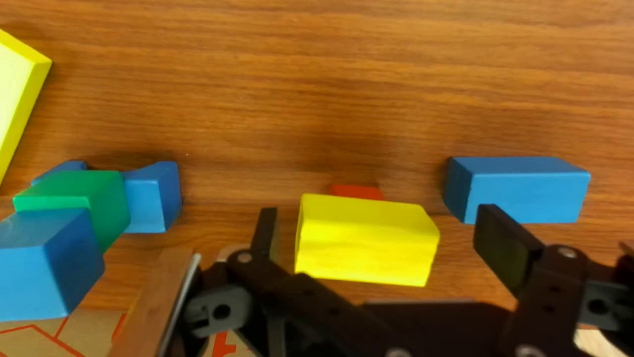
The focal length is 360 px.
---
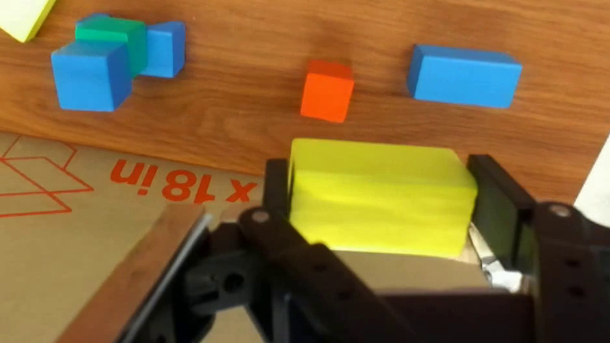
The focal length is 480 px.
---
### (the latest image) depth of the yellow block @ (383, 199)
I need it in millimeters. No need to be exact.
153 millimeters

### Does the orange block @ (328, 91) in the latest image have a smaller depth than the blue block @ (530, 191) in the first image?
No

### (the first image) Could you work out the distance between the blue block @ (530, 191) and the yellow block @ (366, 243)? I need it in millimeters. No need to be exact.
88 millimeters

